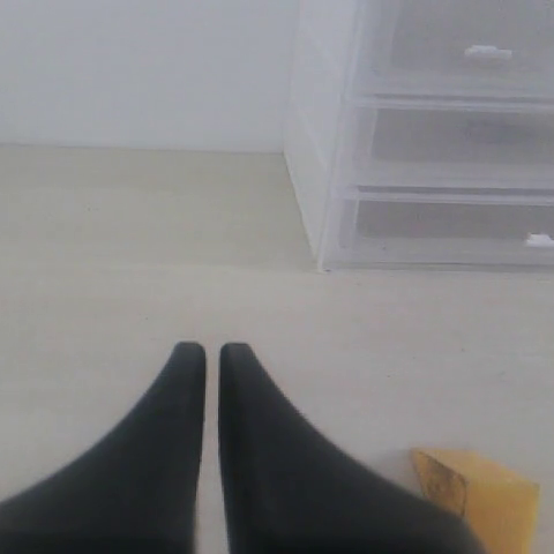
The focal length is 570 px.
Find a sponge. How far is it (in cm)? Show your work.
Pixel: (480, 501)
Edge pixels: (413, 466), (535, 530)
Apparent size = sqrt((535 - 413)^2 + (530 - 466)^2) = 138 px
Actual size: about 6.7 cm
Depth = focal length * actual size / apparent size = 570 * 6.7 / 138 = 27.7 cm
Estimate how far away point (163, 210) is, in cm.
55.7
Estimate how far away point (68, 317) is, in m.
0.417
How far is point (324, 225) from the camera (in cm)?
46.0
